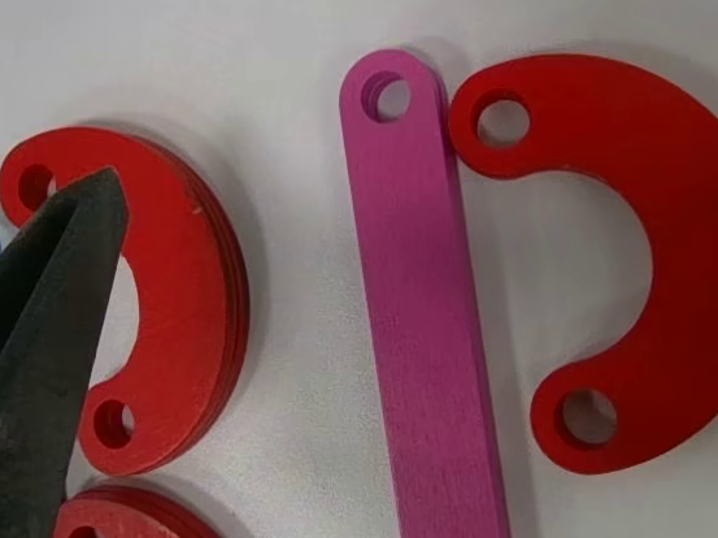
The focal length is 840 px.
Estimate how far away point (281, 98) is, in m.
0.160
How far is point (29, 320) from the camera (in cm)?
8.9
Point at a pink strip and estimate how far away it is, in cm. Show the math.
Location: (403, 163)
Edge pixels: (377, 375), (483, 359)
Size in pixels = √((483 − 377)² + (375 − 359)²) = 107 px
True size ≈ 1.9 cm
Depth = focal length × true size / size in pixels = 840 × 1.9 / 107 = 14.9 cm
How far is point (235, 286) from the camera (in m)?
0.158
